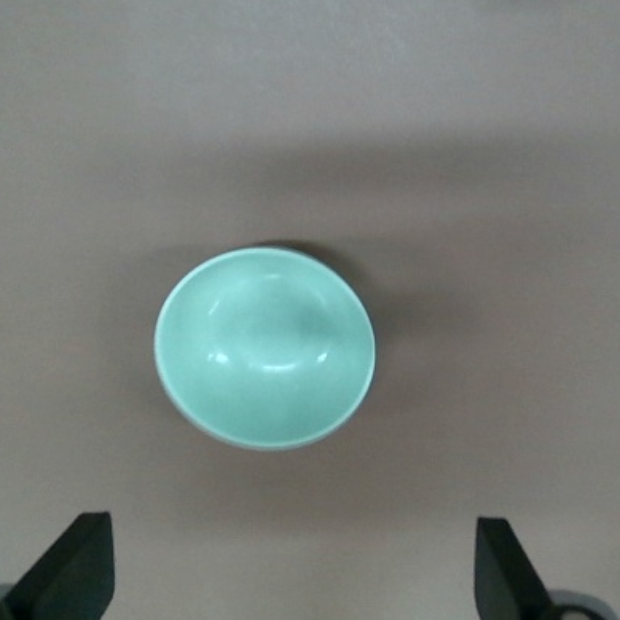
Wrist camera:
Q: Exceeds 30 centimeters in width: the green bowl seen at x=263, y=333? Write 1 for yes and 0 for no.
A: 0
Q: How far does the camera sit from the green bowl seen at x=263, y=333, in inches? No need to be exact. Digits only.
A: 17
